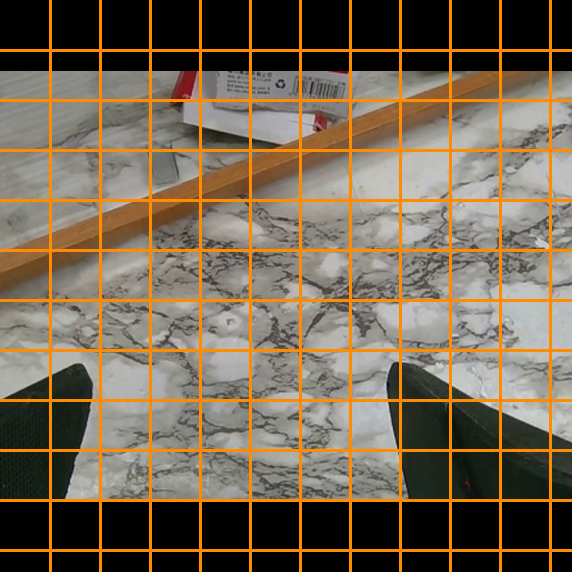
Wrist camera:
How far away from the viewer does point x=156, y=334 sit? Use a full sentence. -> In this image, the depth of point x=156, y=334 is roughly 229 mm.
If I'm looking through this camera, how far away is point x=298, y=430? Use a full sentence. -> Point x=298, y=430 is at a depth of 218 mm.
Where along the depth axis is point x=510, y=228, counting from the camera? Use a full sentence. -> Point x=510, y=228 lies at roughly 271 mm from the camera.
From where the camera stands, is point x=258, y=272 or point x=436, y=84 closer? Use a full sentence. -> Of point x=258, y=272 and point x=436, y=84, nearest the camera position is point x=258, y=272.
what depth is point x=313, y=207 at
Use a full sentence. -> Measured from the camera, point x=313, y=207 is 265 mm away.
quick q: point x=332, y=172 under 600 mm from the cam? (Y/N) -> Y
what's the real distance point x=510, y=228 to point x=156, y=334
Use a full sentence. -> Measured point to point, point x=510, y=228 and point x=156, y=334 are 188 mm apart.
